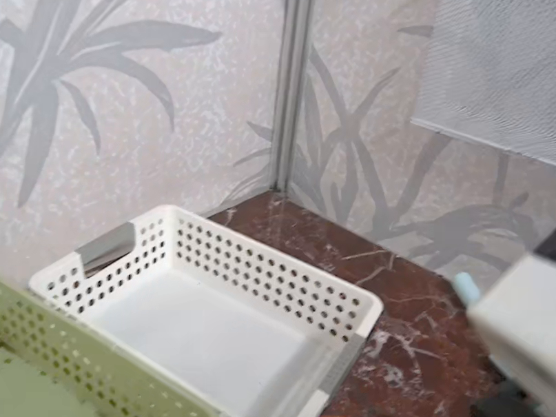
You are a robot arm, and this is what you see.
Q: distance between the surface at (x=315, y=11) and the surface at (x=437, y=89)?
The segment joining the surface at (x=315, y=11) and the surface at (x=437, y=89) has a length of 27.6 cm.
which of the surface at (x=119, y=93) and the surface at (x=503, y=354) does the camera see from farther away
Out of the surface at (x=119, y=93) and the surface at (x=503, y=354), the one further from the camera is the surface at (x=119, y=93).
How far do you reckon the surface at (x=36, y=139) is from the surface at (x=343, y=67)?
Between the surface at (x=36, y=139) and the surface at (x=343, y=67), the distance is 48.2 cm.
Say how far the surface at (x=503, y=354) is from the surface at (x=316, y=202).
Measured in 3D, the distance from the surface at (x=503, y=354) to the surface at (x=316, y=202) is 78.3 cm.
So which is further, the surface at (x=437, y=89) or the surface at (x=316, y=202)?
Of the surface at (x=437, y=89) and the surface at (x=316, y=202), the one farther from the camera is the surface at (x=316, y=202).
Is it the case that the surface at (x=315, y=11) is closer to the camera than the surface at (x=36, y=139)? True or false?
False.
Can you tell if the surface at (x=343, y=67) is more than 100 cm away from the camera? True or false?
False.
